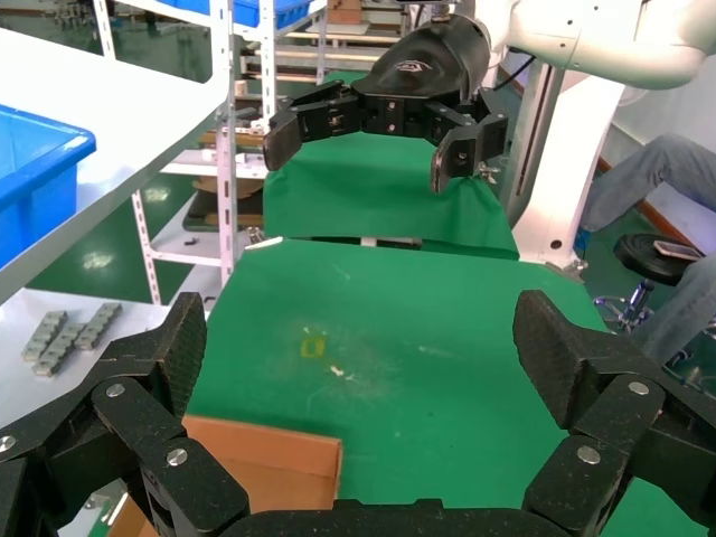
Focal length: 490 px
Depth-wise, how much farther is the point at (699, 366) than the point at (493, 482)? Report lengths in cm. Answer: 134.3 cm
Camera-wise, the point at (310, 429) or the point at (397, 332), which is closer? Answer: the point at (310, 429)
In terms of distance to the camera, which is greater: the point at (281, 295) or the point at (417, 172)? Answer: the point at (417, 172)
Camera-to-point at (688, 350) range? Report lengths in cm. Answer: 192.8 cm
